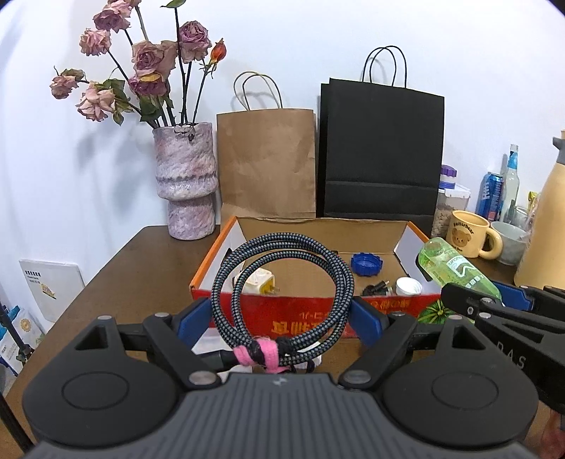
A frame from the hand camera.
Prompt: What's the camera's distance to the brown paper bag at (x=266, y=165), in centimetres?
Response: Around 52 centimetres.

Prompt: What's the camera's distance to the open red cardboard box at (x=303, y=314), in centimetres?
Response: Around 27 centimetres.

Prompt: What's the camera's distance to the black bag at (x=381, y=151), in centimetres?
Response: Around 47 centimetres.

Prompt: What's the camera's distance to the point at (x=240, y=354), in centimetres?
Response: Around 11 centimetres.

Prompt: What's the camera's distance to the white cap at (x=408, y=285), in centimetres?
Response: Around 34 centimetres.

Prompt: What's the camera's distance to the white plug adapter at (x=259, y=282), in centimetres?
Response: Around 34 centimetres.

